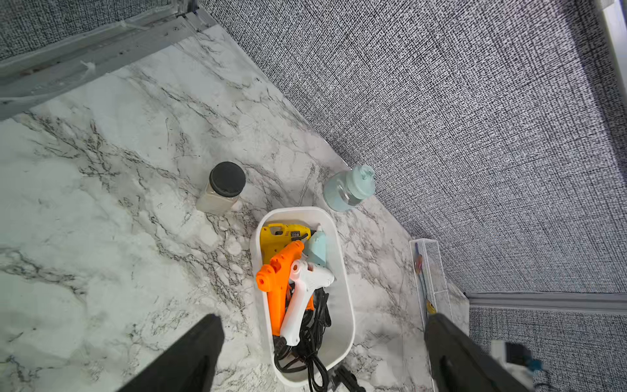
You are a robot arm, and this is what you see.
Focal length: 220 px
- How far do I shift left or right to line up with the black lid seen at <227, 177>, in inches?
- Roughly 4.7 in to the left.
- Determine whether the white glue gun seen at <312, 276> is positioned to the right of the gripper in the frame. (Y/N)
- N.
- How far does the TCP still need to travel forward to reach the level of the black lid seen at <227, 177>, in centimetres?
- Something like 20.3 cm.
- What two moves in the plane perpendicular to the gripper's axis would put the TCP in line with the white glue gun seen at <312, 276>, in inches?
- To center the white glue gun seen at <312, 276> on the tool axis, the gripper moves 0.5 in to the left and 6.6 in down.
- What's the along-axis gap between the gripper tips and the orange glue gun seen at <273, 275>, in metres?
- Approximately 0.160 m.
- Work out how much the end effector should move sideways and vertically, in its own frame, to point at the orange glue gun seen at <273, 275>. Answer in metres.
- You'd move 0.064 m to the left and 0.132 m down.
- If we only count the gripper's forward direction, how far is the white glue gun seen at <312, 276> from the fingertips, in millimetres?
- Something like 193 mm.
